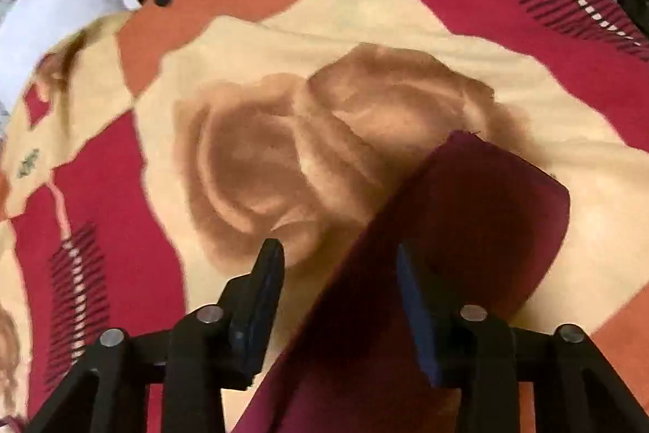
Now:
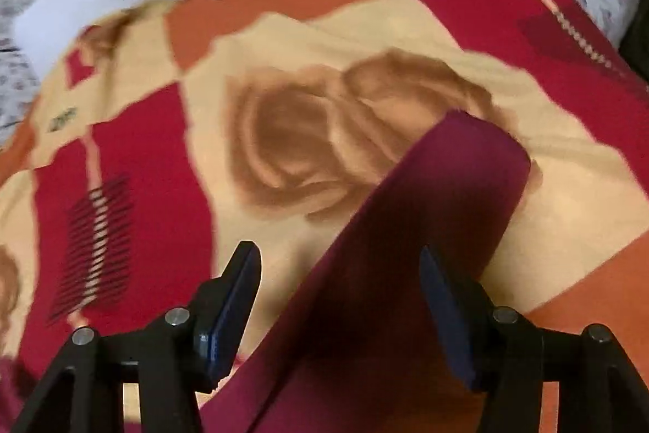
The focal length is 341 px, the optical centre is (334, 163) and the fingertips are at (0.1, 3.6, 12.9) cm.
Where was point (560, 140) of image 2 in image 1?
[581, 144]
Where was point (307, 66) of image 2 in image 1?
[267, 76]
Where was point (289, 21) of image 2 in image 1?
[242, 23]
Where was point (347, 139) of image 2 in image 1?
[320, 166]
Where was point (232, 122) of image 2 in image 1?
[187, 157]
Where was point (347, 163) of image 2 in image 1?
[323, 196]
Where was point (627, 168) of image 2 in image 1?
out of view
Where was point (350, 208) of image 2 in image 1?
[333, 257]
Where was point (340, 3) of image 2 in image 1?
out of view
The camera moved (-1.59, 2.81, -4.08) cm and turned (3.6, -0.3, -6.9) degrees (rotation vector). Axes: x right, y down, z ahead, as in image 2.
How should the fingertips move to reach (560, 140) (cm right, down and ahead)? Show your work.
Same point in image 1: (581, 144)
Lens distortion: too large to triangulate
Estimated depth ≈ 17.9 cm
Right of the camera ≈ 14.1 cm
Down from the camera ≈ -1.4 cm
From the fingertips = (right, down, depth) - fingertips = (14.1, -1.4, 17.9) - (0.1, 3.6, 12.9) = (14.0, -5.0, 5.0) cm
Between the fingers? no
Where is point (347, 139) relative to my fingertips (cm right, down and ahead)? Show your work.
Same point in image 1: (320, 166)
Lens distortion: small
Corrected for the turn = (320, 166) rotated by (-3.6, 0.3, 6.9) degrees = (320, 186)
Disparity in y = 186 - 139 = 47 px
Pixels from centre = 186 - 163 = 23 px
Depth = (focal length · move down - pixels from centre · move ahead) / disparity = (341 · 2.81 - 23 · (-4.08)) / 47 = (958.21 - (-93.84)) / 47 = 1052.05 / 47 = 22.4 cm
Right of the camera = (x - centre x) · depth / focal length = (347 - 334) · 22.4 / 341 = 0.9 cm
Down from the camera = (y - centre y) · depth / focal length = (139 - 163) · 22.4 / 341 = -1.6 cm
From the fingertips = (right, down, depth) - fingertips = (0.9, -1.6, 22.4) - (0.1, 3.6, 12.9) = (0.8, -5.2, 9.5) cm
Between the fingers? no
